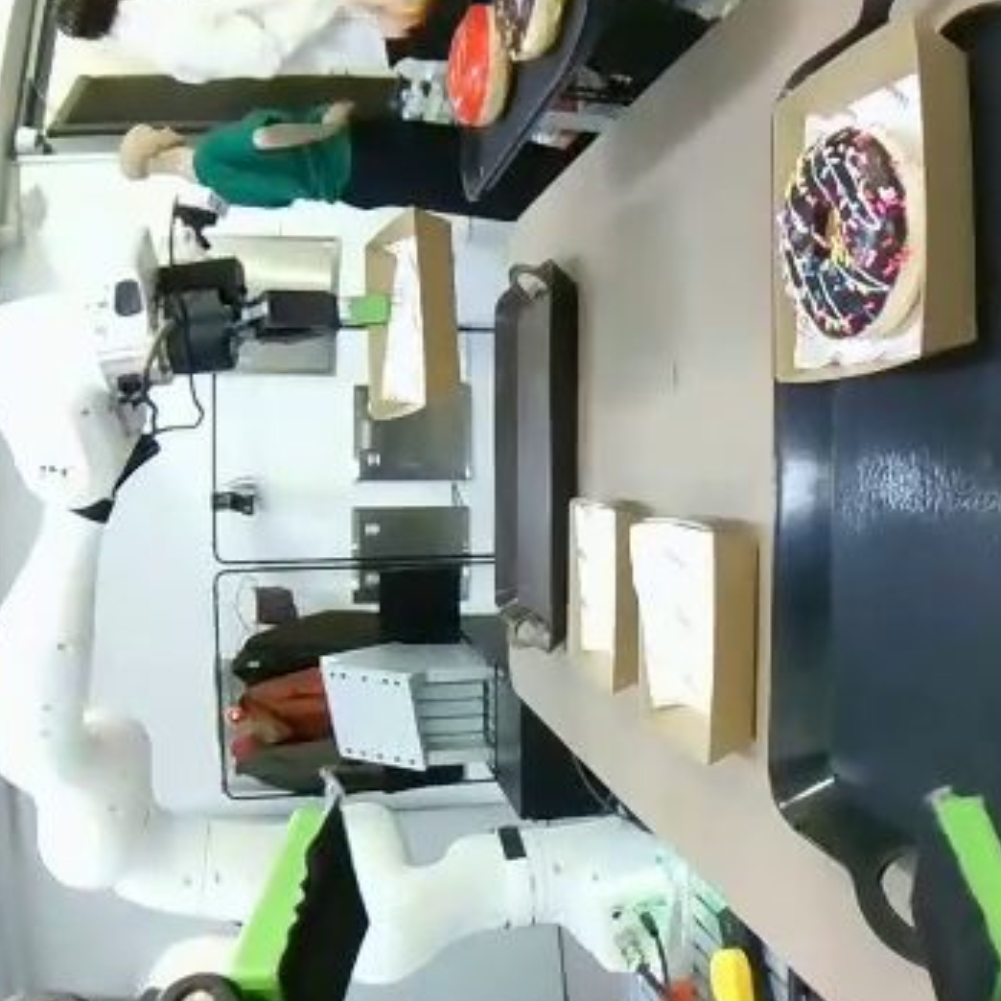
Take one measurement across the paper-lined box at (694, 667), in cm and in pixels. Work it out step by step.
Real size: about 15.2 cm
Opposite edges: (694, 522), (694, 755)
Size in pixels = 755 - 522 = 233 px
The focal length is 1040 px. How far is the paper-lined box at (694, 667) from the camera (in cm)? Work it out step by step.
Depth = focal length * real size / size in pixels = 1040 * 15.2 / 233 = 67.8 cm
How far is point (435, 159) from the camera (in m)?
2.967
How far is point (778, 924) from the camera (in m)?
0.589
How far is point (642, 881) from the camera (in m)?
1.139
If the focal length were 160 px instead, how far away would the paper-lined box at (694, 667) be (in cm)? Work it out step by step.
Depth = focal length * real size / size in pixels = 160 * 15.2 / 233 = 10.4 cm
